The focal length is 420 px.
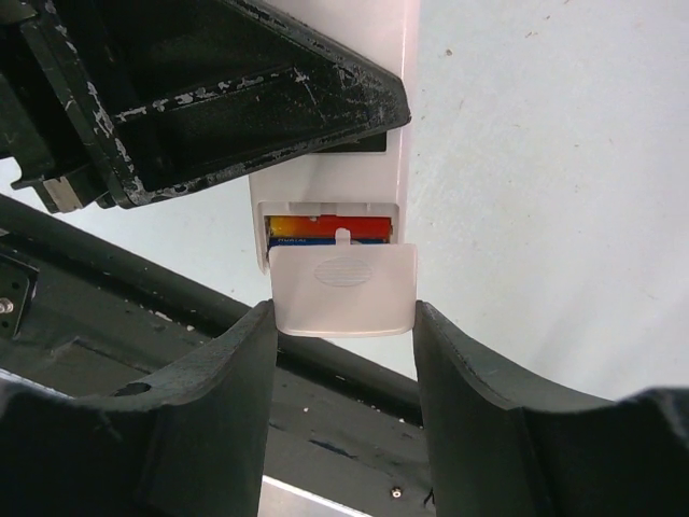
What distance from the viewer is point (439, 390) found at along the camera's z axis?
99 mm

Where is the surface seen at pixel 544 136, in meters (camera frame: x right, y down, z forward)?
(0.147, -0.095, 0.316)

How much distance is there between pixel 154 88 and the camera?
115mm

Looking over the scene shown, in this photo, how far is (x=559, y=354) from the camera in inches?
14.82

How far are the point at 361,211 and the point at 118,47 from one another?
0.084 m

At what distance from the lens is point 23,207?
340 millimetres

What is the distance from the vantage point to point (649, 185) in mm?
327

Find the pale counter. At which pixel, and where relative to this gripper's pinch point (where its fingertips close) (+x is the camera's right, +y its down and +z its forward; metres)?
[538,162], offset (0.147, -0.093, 0.173)

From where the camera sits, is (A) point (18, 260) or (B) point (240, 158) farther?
(A) point (18, 260)

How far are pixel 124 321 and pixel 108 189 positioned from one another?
29.1cm

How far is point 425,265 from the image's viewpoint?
0.350 metres

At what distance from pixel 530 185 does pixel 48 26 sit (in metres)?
0.313

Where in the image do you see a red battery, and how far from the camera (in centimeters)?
(328, 226), 14.7 centimeters

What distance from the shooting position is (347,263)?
13.9 centimetres

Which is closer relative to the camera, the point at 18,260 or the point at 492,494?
the point at 492,494

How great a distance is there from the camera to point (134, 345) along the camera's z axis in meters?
0.373

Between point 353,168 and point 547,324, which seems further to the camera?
point 547,324

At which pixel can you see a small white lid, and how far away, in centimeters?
[342, 284], 14.1 centimeters

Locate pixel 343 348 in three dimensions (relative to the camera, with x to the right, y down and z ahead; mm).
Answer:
(-5, 78, 379)

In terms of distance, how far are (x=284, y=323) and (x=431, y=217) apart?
0.718 ft
